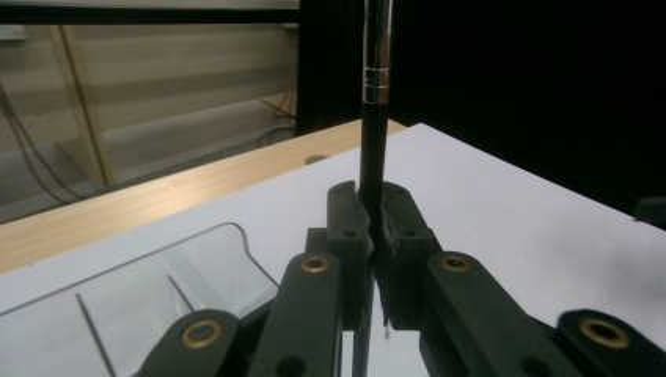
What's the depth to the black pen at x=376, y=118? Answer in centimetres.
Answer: About 8.3 cm
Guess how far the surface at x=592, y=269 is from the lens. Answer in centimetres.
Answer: About 37.7 cm
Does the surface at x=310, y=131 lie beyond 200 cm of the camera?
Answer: No
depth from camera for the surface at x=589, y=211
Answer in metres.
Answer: About 0.480 m
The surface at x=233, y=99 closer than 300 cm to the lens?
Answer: Yes
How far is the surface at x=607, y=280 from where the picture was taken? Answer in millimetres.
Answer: About 366 mm
